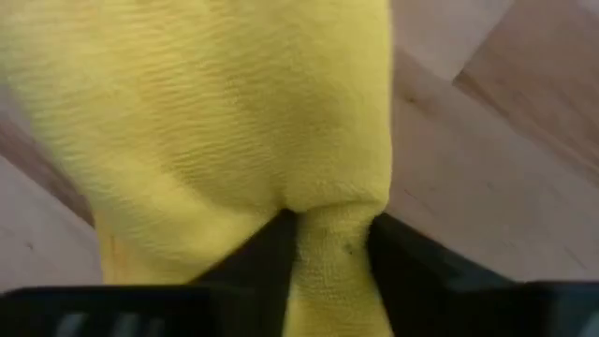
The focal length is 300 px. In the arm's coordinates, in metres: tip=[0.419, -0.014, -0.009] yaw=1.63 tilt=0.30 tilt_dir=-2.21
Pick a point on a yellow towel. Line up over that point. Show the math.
Yellow towel: pixel (235, 123)
Going straight down, the gripper lands at: (334, 221)
Error right in the picture ≈ -0.030 m
Error up in the picture ≈ 0.035 m
Picture right, in the arm's axes = (cos(yaw), sin(yaw)) = (cos(1.63), sin(1.63)) = (-0.059, 0.998)
Picture up, in the arm's axes = (-sin(yaw), cos(yaw)) = (-0.998, -0.059)
Move = error right * picture right + error up * picture up = -0.030 * (-0.059, 0.998) + 0.035 * (-0.998, -0.059) = (-0.033, -0.032) m
New position = tip + move = (0.419, -0.014) + (-0.033, -0.032) = (0.386, -0.046) m
Distance to move = sqrt((-0.033)^2 + (-0.032)^2) = 0.046 m
Lined up already (within 0.02 m)? 0.046 >= 0.02, so no
